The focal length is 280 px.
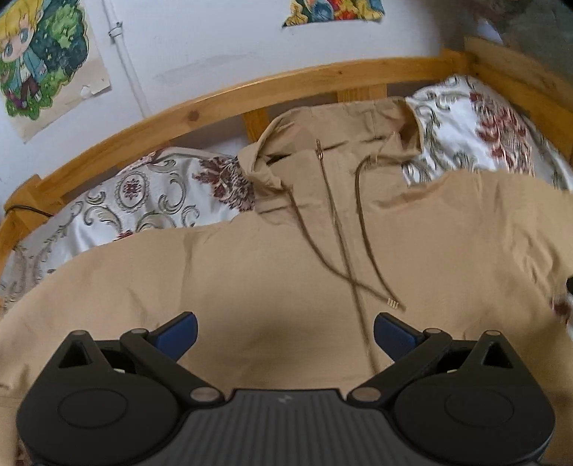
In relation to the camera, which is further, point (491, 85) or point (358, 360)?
point (491, 85)

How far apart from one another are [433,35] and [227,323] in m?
0.771

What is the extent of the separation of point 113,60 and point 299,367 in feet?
2.003

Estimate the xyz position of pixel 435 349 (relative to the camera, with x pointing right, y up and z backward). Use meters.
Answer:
(0.051, -0.039, -0.076)

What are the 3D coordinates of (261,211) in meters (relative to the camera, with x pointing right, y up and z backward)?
(-0.035, 0.030, -0.380)

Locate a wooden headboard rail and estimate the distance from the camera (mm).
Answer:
(246, 98), 457 mm

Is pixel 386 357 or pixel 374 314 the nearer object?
pixel 386 357

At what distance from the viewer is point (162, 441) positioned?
38mm

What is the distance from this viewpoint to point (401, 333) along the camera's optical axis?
10.1 cm

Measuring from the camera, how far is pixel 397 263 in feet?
1.057

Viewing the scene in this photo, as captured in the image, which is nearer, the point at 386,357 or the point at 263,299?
the point at 386,357

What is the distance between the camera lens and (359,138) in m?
0.396

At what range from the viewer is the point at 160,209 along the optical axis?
0.411 m

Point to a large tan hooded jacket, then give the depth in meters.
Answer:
[268,273], 0.335 meters

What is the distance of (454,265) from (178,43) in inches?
23.53

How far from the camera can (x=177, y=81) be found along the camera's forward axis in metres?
0.454

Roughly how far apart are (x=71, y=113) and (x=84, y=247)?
328mm

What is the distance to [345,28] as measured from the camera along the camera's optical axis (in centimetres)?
45.8

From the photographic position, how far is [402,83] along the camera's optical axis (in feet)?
1.624
